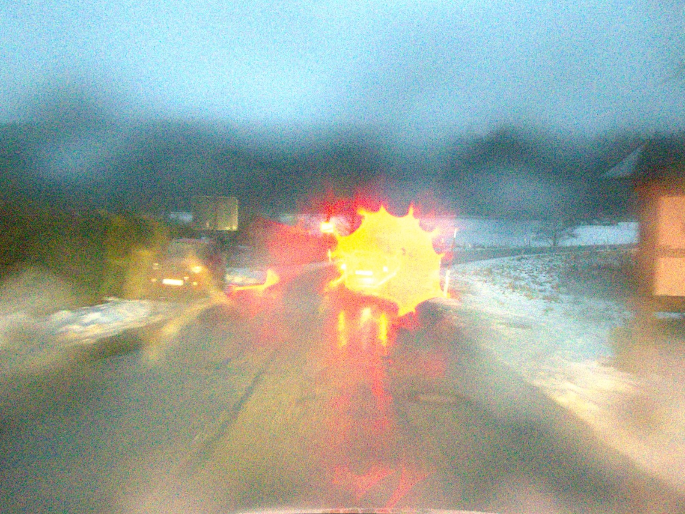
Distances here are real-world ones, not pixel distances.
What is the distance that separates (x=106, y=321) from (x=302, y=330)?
11.7 feet

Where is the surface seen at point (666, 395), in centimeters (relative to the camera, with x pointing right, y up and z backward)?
(344, -141, -737)

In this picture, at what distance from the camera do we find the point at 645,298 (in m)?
8.65

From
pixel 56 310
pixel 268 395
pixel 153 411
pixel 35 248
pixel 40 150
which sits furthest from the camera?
pixel 40 150

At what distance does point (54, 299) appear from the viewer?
45.1 ft

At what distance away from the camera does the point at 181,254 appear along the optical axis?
19.1 metres

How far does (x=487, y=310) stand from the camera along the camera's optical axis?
20146mm

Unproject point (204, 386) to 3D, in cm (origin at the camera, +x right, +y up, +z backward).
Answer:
(-148, -133, -740)

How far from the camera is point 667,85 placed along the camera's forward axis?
11.2m

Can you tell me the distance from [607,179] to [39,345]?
8019 millimetres

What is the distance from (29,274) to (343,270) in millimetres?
9863

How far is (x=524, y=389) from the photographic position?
323 inches

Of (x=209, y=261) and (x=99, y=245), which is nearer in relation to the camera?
(x=99, y=245)

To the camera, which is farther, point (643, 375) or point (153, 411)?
point (643, 375)

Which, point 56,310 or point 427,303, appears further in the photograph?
point 427,303

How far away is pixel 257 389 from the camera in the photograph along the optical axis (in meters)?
7.53

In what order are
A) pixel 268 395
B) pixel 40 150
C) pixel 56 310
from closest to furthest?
pixel 268 395 → pixel 56 310 → pixel 40 150

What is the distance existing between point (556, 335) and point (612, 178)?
688 centimetres

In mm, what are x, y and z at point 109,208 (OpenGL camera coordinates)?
(-6393, 1258, -18944)

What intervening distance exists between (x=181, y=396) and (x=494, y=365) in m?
4.82

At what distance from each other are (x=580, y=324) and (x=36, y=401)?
13.6 metres

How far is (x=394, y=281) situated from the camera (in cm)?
2067

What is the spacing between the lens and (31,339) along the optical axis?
9959mm
